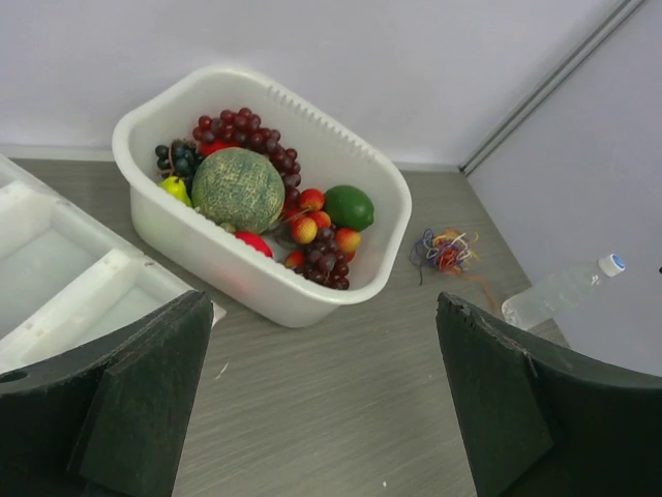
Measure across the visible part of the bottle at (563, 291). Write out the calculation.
Physical size ≈ 6.1 cm
Opposite edges: (555, 273), (571, 307)
Apparent size = √((571 - 555)² + (307 - 273)²) = 38 px
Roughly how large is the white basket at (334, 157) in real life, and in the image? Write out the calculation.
Physical size ≈ 34.5 cm
Opposite edges: (132, 111), (388, 277)
Apparent size = √((388 - 132)² + (277 - 111)²) = 305 px
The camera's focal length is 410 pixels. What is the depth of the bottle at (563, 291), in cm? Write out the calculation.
Depth = focal length · physical size / apparent size = 410 · 6.1 / 38 = 65.8 cm
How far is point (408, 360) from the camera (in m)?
0.607
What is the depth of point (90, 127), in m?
0.557
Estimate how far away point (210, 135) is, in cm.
56.5
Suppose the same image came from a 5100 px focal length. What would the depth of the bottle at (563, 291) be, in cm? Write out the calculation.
Depth = focal length · physical size / apparent size = 5100 · 6.1 / 38 = 818.7 cm
